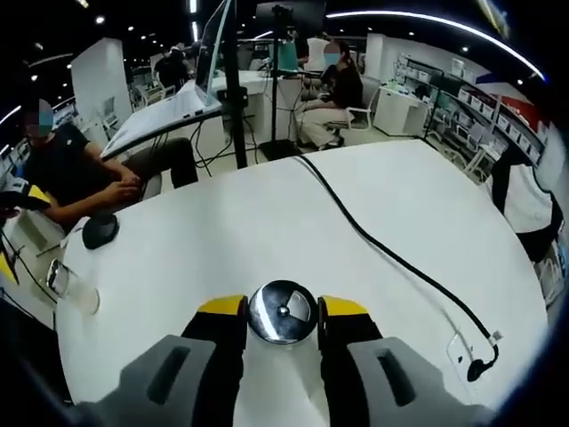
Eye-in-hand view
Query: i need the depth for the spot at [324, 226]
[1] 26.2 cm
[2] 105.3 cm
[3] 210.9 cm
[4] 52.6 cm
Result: [1]
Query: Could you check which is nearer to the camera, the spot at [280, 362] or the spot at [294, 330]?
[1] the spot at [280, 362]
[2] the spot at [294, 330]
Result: [2]
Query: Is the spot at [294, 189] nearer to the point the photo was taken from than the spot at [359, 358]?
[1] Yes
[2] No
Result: [2]
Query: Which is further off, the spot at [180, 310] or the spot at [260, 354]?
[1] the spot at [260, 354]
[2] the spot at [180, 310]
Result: [2]
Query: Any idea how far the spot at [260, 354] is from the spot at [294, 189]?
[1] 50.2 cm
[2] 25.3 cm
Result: [2]
